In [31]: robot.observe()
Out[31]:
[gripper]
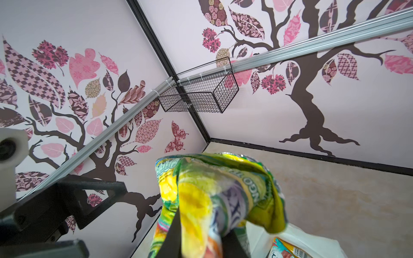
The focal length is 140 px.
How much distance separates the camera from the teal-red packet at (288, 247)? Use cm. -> 35.7 cm
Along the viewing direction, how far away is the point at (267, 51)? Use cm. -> 48.5 cm
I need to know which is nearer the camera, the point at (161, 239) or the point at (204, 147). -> the point at (161, 239)
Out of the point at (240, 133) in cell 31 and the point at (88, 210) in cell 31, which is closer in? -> the point at (88, 210) in cell 31
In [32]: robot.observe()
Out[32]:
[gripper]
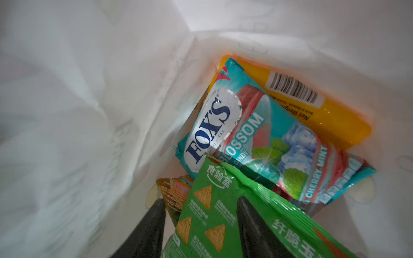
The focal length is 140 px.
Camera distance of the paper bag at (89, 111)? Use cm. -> 5.2 cm
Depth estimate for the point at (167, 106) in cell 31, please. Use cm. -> 77.7 cm
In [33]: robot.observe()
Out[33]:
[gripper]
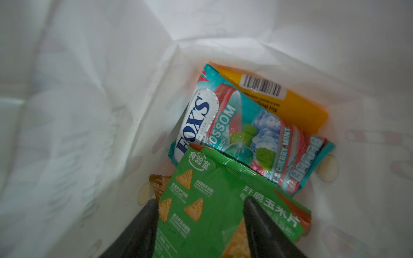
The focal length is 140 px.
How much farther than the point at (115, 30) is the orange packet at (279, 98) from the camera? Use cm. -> 7.4 cm
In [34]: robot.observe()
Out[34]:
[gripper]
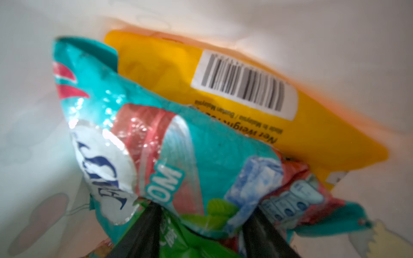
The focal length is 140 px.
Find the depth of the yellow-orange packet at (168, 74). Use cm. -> 5.8 cm
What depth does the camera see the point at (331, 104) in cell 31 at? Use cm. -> 47.9 cm
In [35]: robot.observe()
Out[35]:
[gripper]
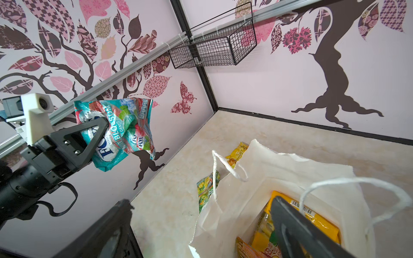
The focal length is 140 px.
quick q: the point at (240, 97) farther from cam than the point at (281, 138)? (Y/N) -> Y
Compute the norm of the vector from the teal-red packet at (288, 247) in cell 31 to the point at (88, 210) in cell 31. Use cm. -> 44.0 cm
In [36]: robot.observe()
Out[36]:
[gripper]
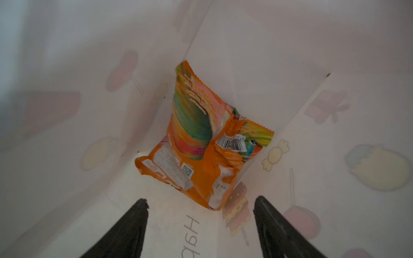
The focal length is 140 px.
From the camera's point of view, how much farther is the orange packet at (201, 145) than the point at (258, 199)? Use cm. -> 4.3 cm
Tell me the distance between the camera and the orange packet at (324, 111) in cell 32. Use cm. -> 12.0 cm
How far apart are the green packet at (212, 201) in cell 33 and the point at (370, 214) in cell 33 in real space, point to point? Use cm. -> 10.5 cm
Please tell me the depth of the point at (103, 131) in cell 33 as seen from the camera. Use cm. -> 9.4 cm
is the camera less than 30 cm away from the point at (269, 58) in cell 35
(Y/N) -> N
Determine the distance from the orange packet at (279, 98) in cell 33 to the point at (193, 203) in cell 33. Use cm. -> 13.1 cm
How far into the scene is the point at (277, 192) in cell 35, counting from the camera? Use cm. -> 37.4 cm
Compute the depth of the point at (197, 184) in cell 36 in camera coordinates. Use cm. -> 14.0 cm
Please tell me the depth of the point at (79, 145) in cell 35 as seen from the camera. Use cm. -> 25.0 cm
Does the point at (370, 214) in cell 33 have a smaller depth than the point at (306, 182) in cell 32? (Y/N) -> Y
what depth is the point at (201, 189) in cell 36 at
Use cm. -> 14.0 cm
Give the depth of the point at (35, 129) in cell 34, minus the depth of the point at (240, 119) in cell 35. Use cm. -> -72.4 cm
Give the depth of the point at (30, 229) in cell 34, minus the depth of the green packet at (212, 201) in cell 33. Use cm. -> -5.8 cm
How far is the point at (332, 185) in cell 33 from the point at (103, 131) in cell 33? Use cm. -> 17.8 cm
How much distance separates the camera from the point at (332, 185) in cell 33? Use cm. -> 11.8 cm
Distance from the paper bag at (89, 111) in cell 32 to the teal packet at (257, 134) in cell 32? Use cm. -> 11.1 cm
